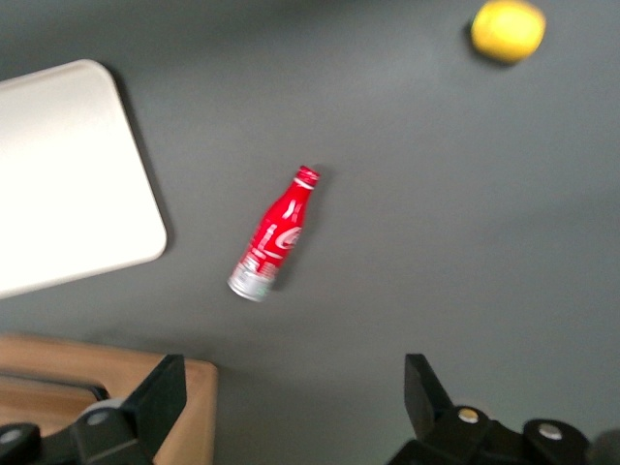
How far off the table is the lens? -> approximately 0.491 m
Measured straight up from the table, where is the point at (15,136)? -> approximately 0.000 m
